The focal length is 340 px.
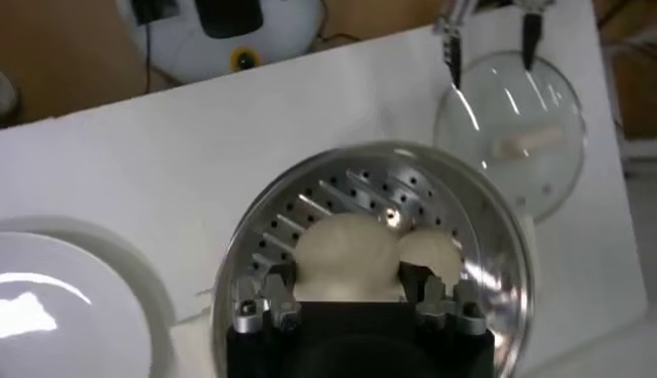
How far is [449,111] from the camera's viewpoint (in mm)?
530

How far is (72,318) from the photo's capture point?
0.427 metres

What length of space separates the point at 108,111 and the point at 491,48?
573mm

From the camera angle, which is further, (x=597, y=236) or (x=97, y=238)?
(x=597, y=236)

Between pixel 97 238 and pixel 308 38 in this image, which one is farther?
pixel 308 38

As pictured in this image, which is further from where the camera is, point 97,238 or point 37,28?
point 37,28

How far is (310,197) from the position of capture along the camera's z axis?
0.347 meters

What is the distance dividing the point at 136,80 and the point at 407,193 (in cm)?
97.8

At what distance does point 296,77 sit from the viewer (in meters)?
0.485

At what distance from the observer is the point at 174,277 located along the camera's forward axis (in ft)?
1.498

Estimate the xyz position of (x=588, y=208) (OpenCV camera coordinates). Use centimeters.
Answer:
(45.3, 2.6, 59.6)

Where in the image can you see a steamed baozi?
(344, 262)

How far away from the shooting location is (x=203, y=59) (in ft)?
2.994

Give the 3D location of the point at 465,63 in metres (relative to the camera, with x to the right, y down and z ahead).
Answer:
(0.212, -0.207, 0.540)

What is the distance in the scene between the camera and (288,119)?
483 millimetres

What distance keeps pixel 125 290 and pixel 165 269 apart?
0.166ft

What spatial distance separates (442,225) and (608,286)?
1.518ft

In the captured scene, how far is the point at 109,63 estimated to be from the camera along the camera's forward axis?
988 mm
